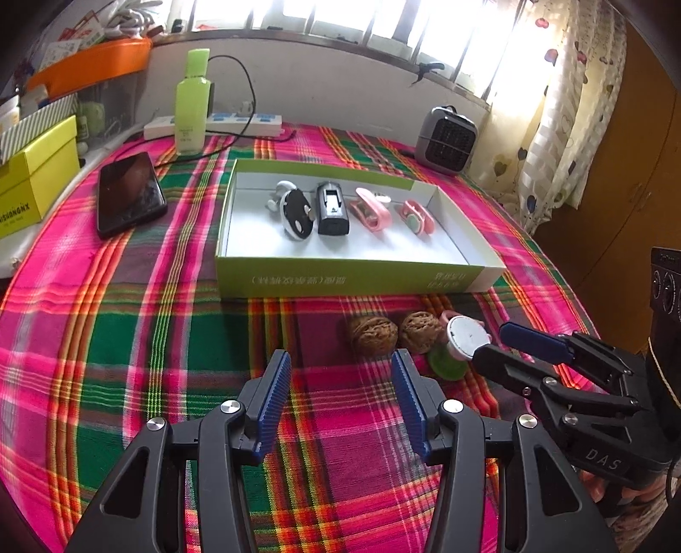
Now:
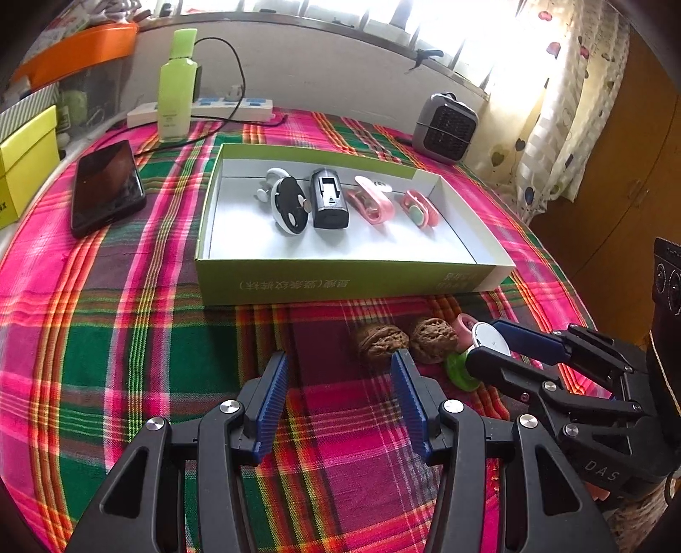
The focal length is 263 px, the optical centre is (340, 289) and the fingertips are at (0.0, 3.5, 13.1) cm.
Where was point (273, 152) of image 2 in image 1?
[282, 167]
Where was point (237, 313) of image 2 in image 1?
[249, 304]
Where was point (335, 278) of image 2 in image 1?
[334, 275]
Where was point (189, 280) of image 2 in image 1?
[208, 277]
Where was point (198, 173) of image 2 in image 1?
[214, 185]
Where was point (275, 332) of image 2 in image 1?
[282, 322]
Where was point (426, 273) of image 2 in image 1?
[418, 273]
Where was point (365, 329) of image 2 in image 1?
[358, 319]
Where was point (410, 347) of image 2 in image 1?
[399, 337]
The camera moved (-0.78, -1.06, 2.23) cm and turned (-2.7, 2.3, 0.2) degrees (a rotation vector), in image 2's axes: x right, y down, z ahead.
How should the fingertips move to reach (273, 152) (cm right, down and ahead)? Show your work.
Match in image 1: (282, 167)
Lens distortion: too large to triangulate
Depth by eye ≈ 20.8 cm
Right of the camera ≈ -6.0 cm
Down from the camera ≈ -12.3 cm
From the fingertips = (right, down, depth) − fingertips = (-6.0, -12.3, 20.8) − (0.0, 3.5, 13.1) = (-6.0, -15.8, 7.7) cm
Would the fingertips close on that exact spot? no
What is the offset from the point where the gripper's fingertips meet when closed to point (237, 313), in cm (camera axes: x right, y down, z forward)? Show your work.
Match in image 1: (249, 304)
Lens distortion: small
Without the rotation = (249, 304) rotated by (2.7, -2.3, -0.2) degrees = (237, 292)
Disparity in y = 292 − 313 = -21 px
Pixels from centre = 292 − 289 = 3 px
Depth = (focal length × move down − pixels from centre × move ahead) ÷ disparity = (263 × (-1.06) − 3 × 2.23) ÷ (-21) = (-278.78 − 6.69) ÷ (-21) = -285.47 ÷ (-21) = 13.6 cm
Right of the camera ≈ -5.7 cm
Down from the camera ≈ 1.3 cm
From the fingertips = (right, down, depth) − fingertips = (-5.7, 1.3, 13.6) − (0.0, 3.5, 13.1) = (-5.7, -2.2, 0.5) cm
Would the fingertips close on that exact spot? no
